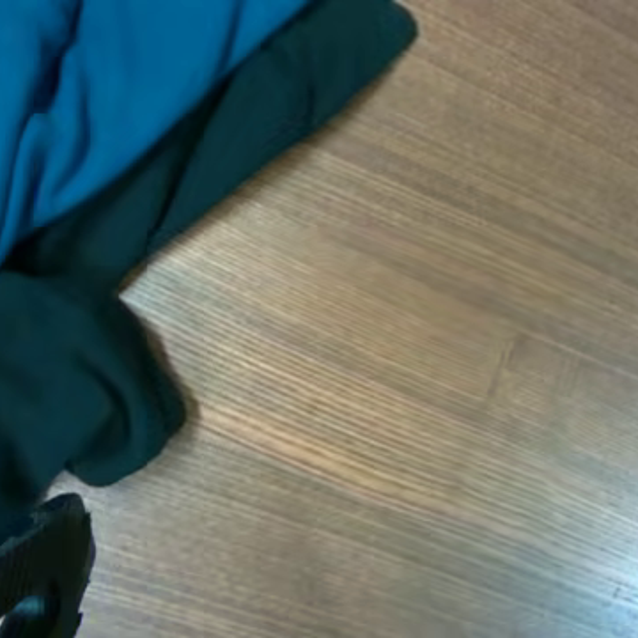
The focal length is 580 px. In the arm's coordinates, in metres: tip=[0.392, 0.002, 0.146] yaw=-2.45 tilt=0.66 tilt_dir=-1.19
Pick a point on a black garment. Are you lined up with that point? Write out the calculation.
Black garment: at (57, 397)
Spot straight below the gripper: (285, 456)
Offset right in the picture ≈ -0.082 m
Offset up in the picture ≈ 0.022 m
Picture right, in the arm's axes = (cos(yaw), sin(yaw)) = (cos(-2.45), sin(-2.45)) = (-0.770, -0.638)
Picture up, in the arm's axes = (-sin(yaw), cos(yaw)) = (0.638, -0.770)
Move = offset right · picture right + offset up · picture up = -0.082 · (-0.770, -0.638) + 0.022 · (0.638, -0.770) = (0.077, 0.035) m
New position = tip + move = (0.392, 0.002) + (0.077, 0.035) = (0.469, 0.037) m
Length of the move = √(0.077² + 0.035²) = 0.085 m
Lined up (within 0.02 m)? 0.085 ≥ 0.02, so no
